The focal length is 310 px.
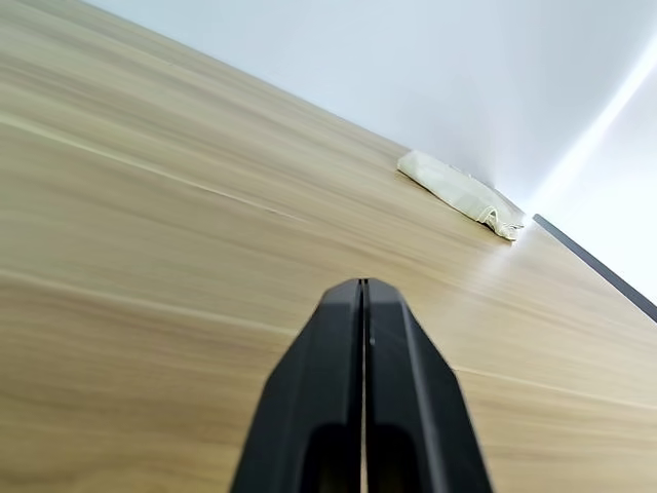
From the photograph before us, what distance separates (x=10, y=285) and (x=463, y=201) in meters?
0.534

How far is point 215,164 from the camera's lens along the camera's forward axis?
0.862 feet

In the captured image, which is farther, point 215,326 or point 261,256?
point 261,256

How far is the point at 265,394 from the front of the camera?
0.201 feet

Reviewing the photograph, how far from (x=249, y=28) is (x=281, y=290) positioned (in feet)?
1.718

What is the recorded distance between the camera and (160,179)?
0.214 metres

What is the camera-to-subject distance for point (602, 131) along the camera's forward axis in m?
0.705

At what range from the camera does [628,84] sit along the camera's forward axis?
643 mm

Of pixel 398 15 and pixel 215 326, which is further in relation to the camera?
pixel 398 15

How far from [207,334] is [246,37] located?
1.824 feet

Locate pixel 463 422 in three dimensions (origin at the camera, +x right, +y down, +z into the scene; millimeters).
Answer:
(23, 29, 56)

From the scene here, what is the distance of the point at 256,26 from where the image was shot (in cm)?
50.5

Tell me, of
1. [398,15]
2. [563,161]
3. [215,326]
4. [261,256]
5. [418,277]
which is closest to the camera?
[215,326]

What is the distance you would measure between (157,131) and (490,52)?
583 millimetres

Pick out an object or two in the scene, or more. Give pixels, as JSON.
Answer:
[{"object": "small folded beige cloth", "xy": [462, 194]}]

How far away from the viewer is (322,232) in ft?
0.827

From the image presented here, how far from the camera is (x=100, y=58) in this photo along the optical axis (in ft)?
1.114

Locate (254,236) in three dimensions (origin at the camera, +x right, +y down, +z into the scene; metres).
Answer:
(-0.053, -0.017, 0.209)
